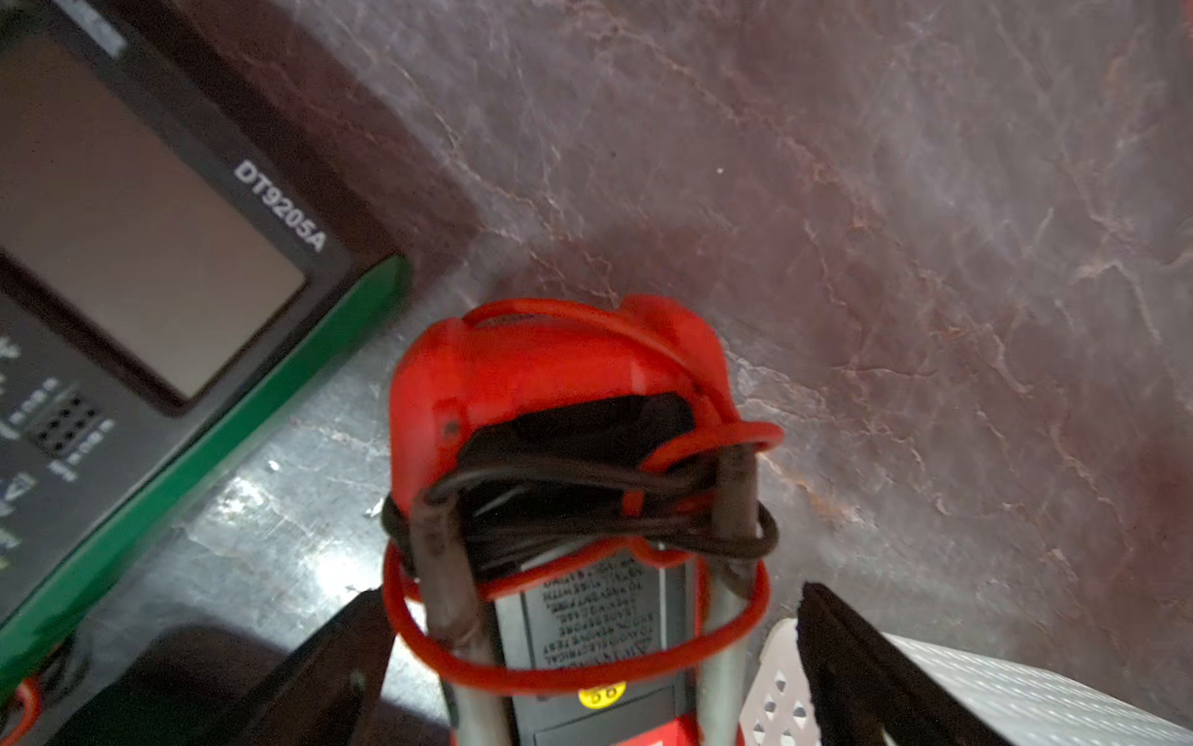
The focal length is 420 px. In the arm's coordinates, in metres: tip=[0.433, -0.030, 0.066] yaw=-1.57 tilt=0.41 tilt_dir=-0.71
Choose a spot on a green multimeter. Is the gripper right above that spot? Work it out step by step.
Green multimeter: pixel (201, 270)
Going straight down, the gripper lands at: (592, 607)
Offset right in the picture ~ -0.077 m
Offset up in the picture ~ 0.070 m
Picture right, in the arm's axes = (cos(yaw), sin(yaw)) = (cos(-1.57), sin(-1.57)) = (0.001, -1.000)
Picture up, in the arm's axes = (-sin(yaw), cos(yaw)) = (1.000, 0.001)
Move = offset right * picture right + offset up * picture up = -0.077 * (0.001, -1.000) + 0.070 * (1.000, 0.001) = (0.070, 0.077) m
Target = tip + move = (0.433, -0.030) + (0.070, 0.077) = (0.503, 0.047) m
Distance to move = sqrt(0.070**2 + 0.077**2) = 0.104 m
Lined up (within 0.02 m)? 0.104 >= 0.02, so no
